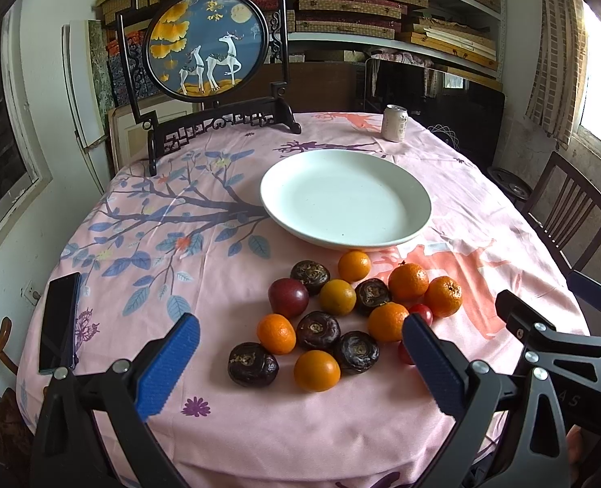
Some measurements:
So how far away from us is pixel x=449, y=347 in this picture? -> Relative to the camera, pixel x=449, y=347 sits at a depth of 7.7 cm.
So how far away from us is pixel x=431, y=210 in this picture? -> Relative to the camera, pixel x=431, y=210 sits at a depth of 31.3 cm.
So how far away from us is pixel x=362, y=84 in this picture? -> Relative to the camera, pixel x=362, y=84 sits at a depth of 108.1 cm.
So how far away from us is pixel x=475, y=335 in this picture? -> Relative to the camera, pixel x=475, y=335 sits at a depth of 21.4 cm.
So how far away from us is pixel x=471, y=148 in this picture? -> Relative to the camera, pixel x=471, y=148 sits at a depth of 119.6 cm.
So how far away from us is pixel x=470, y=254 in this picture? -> Relative to the camera, pixel x=470, y=254 sits at a depth of 29.0 cm.
